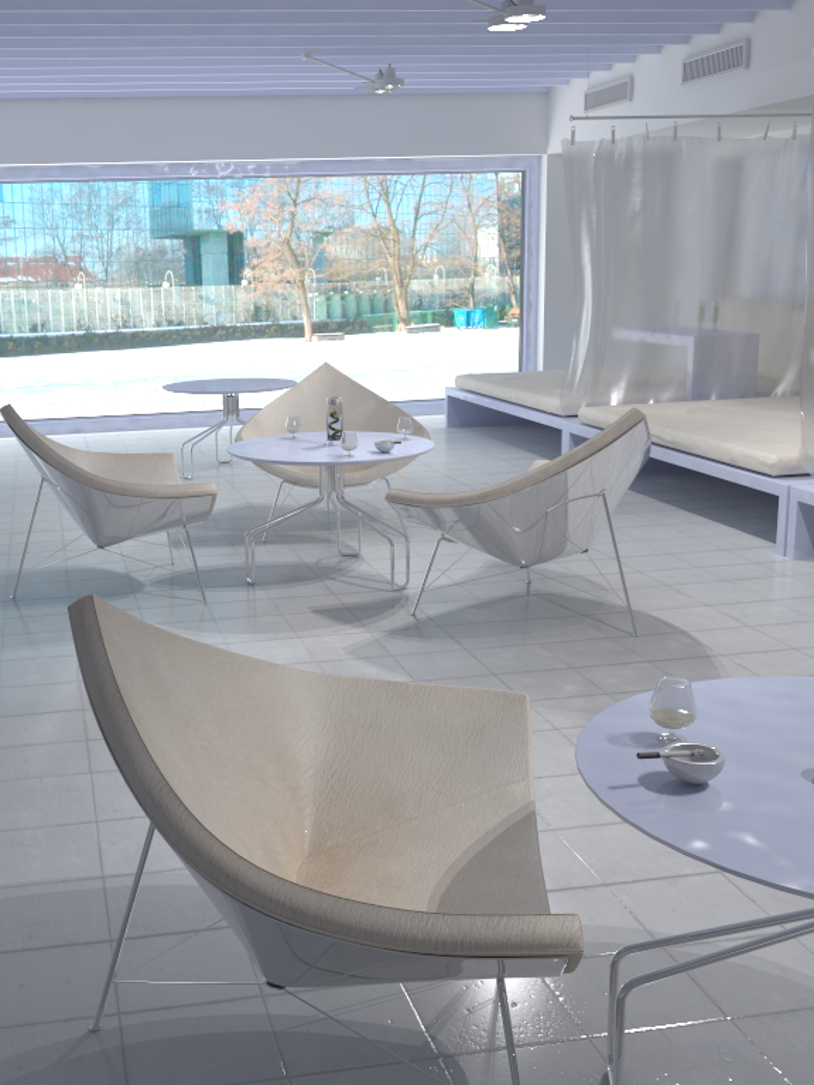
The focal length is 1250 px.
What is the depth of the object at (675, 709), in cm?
187.4
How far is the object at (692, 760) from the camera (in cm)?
172.9
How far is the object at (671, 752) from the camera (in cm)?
172.5
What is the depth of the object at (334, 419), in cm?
498.6
